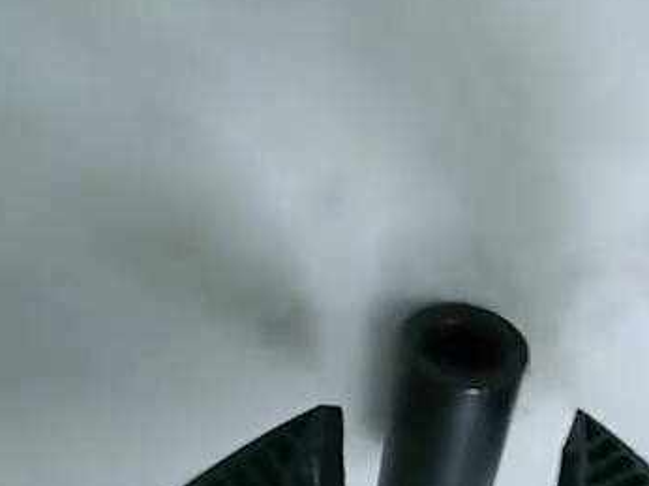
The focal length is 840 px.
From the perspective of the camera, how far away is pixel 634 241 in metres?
0.114

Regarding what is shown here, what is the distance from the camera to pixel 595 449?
11.1 centimetres

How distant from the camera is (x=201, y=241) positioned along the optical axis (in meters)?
0.123

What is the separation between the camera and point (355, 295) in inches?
4.90

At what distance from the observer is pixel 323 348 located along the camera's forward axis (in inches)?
5.12

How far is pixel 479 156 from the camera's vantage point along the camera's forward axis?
0.363ft

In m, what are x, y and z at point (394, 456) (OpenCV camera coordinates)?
(0.011, 0.033, 0.127)

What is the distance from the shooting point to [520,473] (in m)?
0.140

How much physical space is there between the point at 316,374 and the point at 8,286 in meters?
0.048

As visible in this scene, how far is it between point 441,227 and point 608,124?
26 millimetres

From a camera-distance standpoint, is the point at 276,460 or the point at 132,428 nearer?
the point at 276,460

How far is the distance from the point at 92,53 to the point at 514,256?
6.1 cm

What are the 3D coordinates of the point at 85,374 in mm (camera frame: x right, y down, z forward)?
(-38, 21, 139)

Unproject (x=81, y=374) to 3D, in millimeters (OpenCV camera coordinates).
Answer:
(-39, 21, 139)

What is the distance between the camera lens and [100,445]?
5.80 inches

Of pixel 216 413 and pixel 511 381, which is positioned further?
pixel 216 413

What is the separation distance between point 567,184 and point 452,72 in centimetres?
2.2

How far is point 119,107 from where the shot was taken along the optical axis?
0.373 feet

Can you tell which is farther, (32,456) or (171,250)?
(32,456)

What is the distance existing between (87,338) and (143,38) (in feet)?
0.164

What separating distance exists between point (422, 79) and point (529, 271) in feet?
0.104
